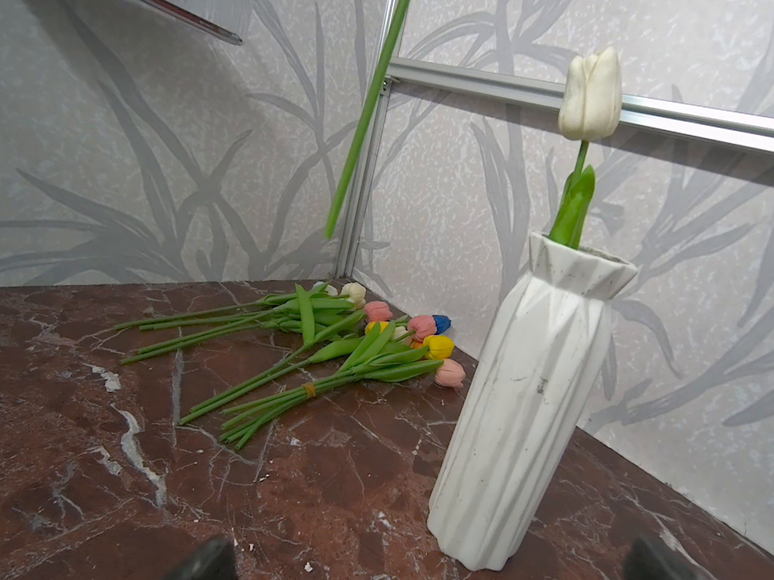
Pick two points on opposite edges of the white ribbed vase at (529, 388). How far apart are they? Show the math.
Actual span ≈ 23.7 cm
Edge pixels: (462, 563), (583, 250)
Apparent span = √((583 − 462)² + (563 − 250)²) = 336 px
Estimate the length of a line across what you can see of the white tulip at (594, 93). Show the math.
Actual span ≈ 3.0 cm
Edge pixels: (565, 91), (621, 95)
Apparent span = √((621 − 565)² + (95 − 91)²) = 56 px
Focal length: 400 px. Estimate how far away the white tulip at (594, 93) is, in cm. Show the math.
Distance = focal length × actual span / apparent span = 400 × 3.0 / 56 = 21.4 cm
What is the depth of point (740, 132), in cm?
43.8
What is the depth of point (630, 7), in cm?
52.2
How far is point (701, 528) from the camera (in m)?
0.448
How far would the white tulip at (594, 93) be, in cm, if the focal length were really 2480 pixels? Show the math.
Distance = focal length × actual span / apparent span = 2480 × 3.0 / 56 = 132.9 cm
